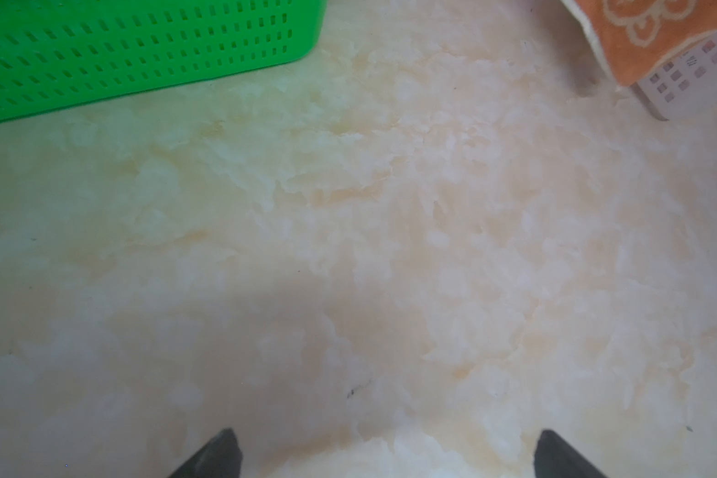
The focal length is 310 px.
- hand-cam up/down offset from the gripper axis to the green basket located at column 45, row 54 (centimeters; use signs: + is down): -11
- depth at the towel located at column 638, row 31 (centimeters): 23
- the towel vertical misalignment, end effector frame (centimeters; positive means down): -13
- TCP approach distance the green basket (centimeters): 13
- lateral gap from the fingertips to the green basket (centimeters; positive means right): -17
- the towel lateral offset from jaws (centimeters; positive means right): 19
